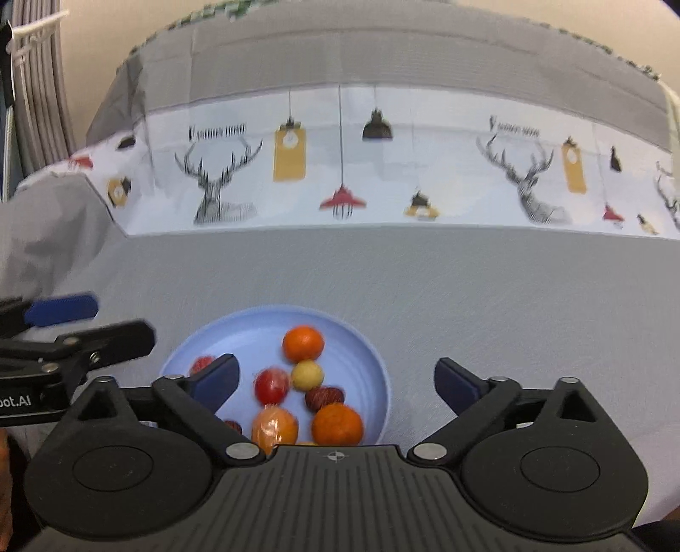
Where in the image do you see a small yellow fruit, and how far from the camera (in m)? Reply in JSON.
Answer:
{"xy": [306, 374], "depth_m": 0.256}

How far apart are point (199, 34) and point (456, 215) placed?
677 mm

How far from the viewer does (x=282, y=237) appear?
1.613 feet

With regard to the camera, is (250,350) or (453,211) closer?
(250,350)

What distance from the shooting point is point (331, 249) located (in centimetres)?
45.6

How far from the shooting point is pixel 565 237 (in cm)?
47.0

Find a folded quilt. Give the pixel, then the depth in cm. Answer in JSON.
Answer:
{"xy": [382, 161], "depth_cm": 56.1}

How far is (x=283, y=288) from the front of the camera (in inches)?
15.41

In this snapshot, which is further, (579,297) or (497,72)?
(497,72)

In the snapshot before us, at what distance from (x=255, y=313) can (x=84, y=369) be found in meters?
0.219

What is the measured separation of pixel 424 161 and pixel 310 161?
0.217 metres

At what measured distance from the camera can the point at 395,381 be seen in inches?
10.81

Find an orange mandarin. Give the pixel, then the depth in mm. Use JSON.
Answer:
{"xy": [303, 343], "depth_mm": 275}

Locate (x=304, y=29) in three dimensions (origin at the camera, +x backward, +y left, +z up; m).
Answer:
(-0.498, 0.068, 0.527)

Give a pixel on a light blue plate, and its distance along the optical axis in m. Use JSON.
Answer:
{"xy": [255, 326], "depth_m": 0.314}

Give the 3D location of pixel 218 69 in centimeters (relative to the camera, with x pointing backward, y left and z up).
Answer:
(-52.5, 25.2, 45.4)

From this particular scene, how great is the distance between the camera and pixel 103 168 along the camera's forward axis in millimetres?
466

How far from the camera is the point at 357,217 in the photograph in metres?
0.526

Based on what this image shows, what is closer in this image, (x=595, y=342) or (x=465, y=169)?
(x=595, y=342)

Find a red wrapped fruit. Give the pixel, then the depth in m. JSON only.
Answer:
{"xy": [272, 385], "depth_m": 0.242}

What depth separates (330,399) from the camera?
23.9 cm

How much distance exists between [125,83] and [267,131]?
1.529 ft

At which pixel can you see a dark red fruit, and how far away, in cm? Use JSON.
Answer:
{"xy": [324, 397], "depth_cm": 23.9}
